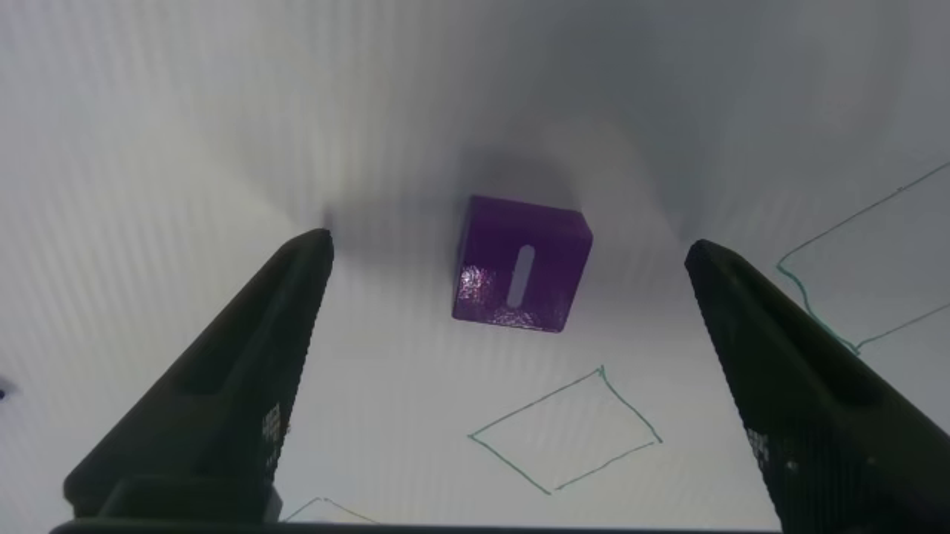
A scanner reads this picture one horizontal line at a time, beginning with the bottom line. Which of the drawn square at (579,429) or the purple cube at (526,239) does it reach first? the drawn square
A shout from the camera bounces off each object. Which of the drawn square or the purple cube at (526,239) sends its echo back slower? the drawn square
